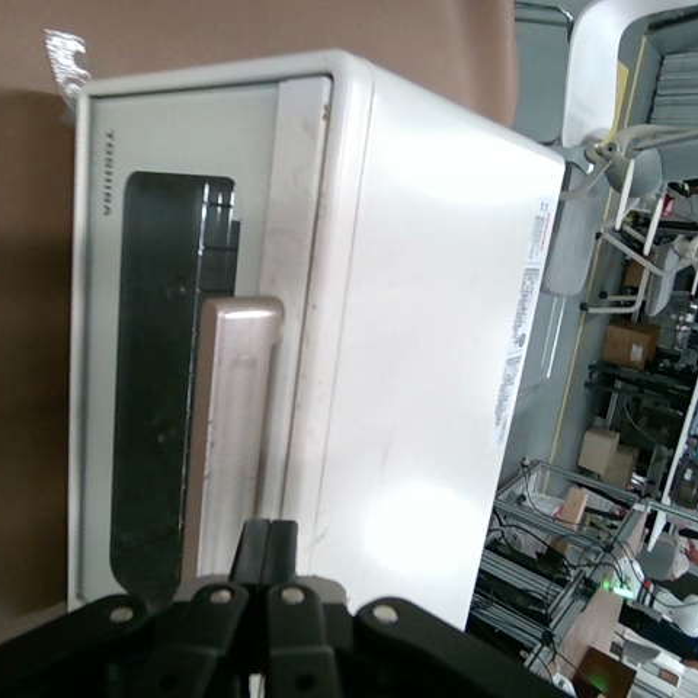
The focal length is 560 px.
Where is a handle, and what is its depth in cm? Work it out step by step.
Location: (240, 327)
Opposite edges: (190, 434), (261, 443)
Apparent span = √((261 - 190)² + (443 - 434)²) = 72 px
True span ≈ 2.6 cm
Depth = focal length · true span / apparent span = 560 · 2.6 / 72 = 20.2 cm
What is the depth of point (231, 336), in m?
0.188
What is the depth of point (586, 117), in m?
1.767
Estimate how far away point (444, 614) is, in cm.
34.9
